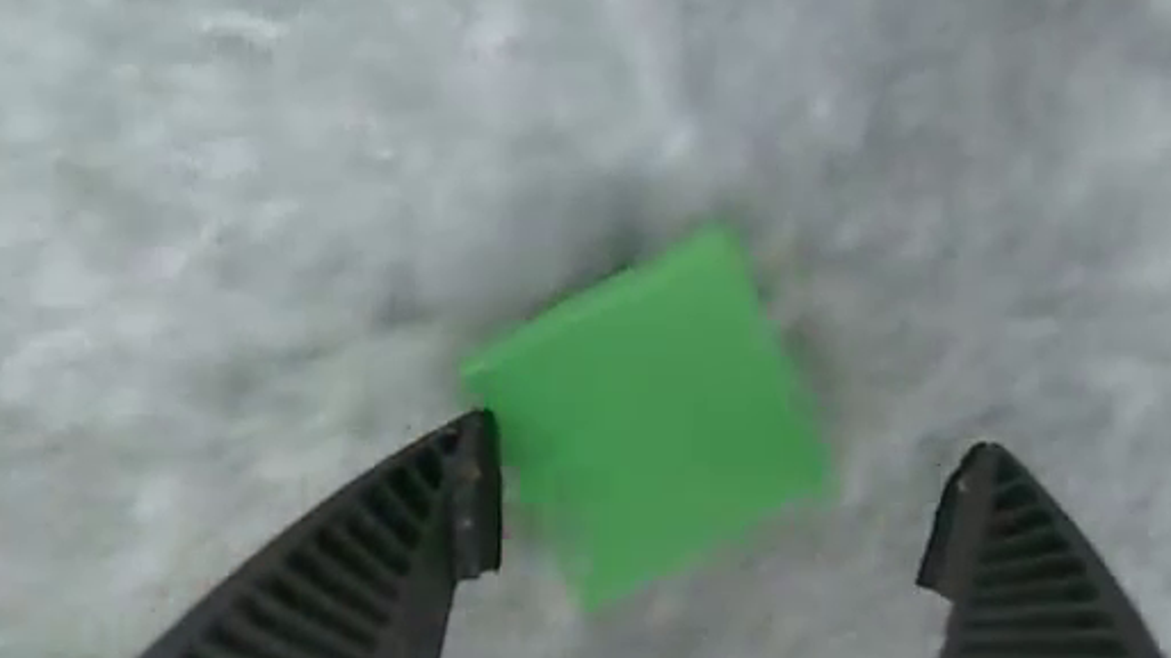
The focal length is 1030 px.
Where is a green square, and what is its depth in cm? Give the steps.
Pixel: (656, 419)
Opposite edges: (515, 490), (781, 354)
Size in the image = √((781 - 515)² + (490 - 354)²) = 299 px
True size ≈ 3.8 cm
Distance = focal length · true size / size in the image = 1030 · 3.8 / 299 = 13.1 cm
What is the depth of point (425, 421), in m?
0.134
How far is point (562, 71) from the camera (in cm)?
12.9
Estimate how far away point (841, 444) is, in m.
0.143
